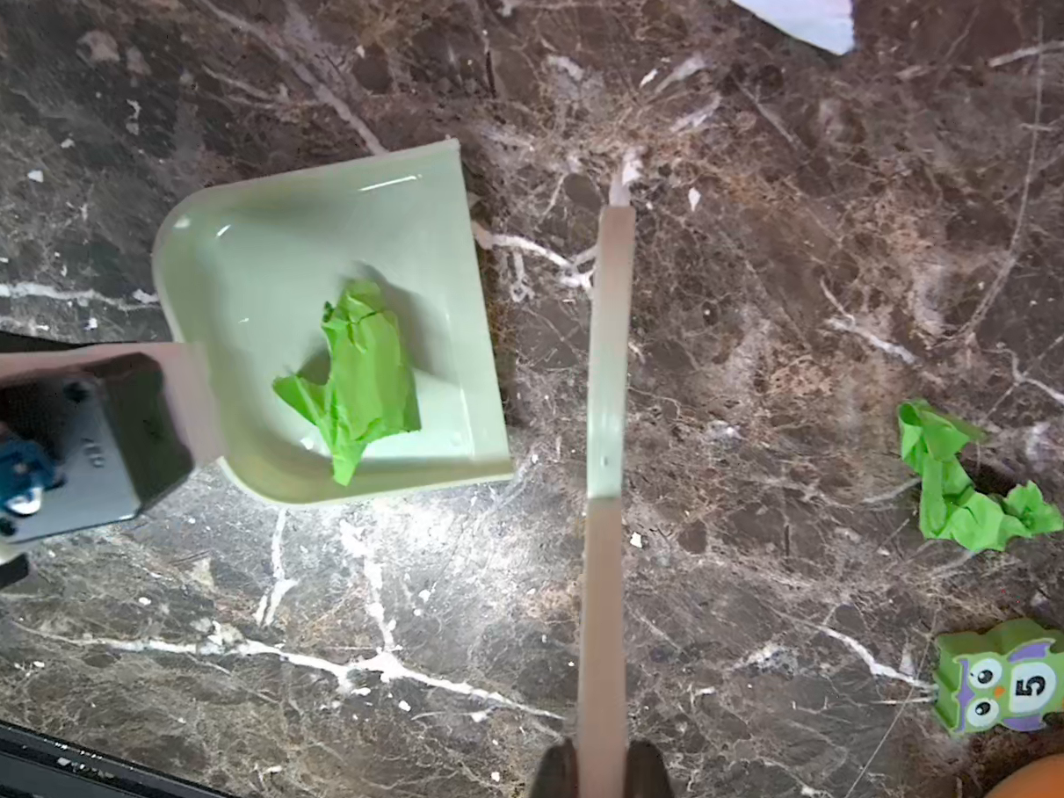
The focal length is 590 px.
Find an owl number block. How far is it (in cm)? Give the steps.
Position in the image: (1007, 671)
Edge pixels: (1005, 623), (1011, 727)
Size in the image = sqrt((1011 - 1005)**2 + (727 - 623)**2) = 104 px
True size ~ 5.3 cm
Depth = focal length * true size / size in the image = 590 * 5.3 / 104 = 30.1 cm
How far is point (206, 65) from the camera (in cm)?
24.7
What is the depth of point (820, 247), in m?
0.27
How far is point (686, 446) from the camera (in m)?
0.30
